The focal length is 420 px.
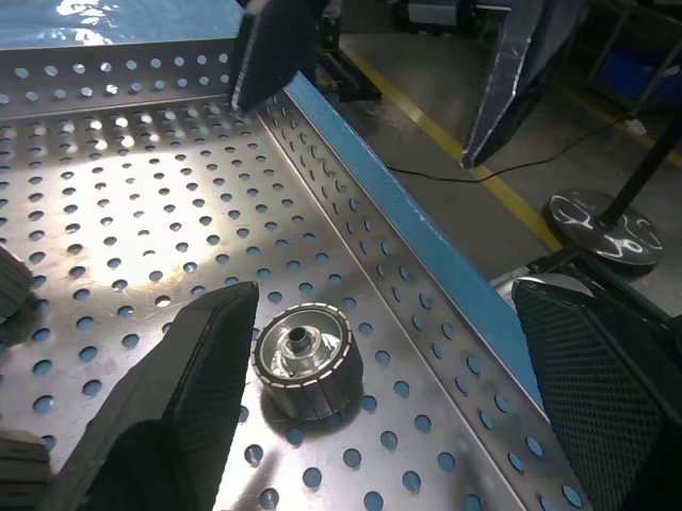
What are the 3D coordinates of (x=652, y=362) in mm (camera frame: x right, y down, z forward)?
(49, 16, 64)

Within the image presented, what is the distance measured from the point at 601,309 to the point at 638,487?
2.9 cm

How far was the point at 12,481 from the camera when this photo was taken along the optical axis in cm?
10.6

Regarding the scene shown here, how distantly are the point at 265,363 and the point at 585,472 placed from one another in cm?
10.2

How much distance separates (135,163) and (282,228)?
0.099 meters

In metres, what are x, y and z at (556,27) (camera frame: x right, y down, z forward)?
(0.056, -0.061, 0.105)

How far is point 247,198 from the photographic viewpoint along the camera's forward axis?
0.231 m

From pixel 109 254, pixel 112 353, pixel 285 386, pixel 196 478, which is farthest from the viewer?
pixel 109 254

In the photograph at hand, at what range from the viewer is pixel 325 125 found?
0.256 meters

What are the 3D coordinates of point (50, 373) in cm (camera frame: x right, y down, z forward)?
(-10.8, 4.2, 15.3)

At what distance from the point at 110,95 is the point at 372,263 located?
0.688ft

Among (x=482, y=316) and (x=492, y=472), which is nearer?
(x=492, y=472)

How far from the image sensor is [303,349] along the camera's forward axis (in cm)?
14.4

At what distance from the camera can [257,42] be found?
0.133 meters

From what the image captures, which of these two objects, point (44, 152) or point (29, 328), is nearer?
point (29, 328)

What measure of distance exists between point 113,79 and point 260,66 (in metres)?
0.180

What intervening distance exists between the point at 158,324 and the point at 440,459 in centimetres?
12.3

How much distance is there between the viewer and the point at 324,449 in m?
0.145

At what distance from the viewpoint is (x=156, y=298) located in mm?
181

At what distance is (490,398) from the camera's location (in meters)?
0.147

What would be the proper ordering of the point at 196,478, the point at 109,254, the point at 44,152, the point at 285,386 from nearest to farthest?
1. the point at 196,478
2. the point at 285,386
3. the point at 109,254
4. the point at 44,152

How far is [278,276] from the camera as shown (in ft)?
0.645
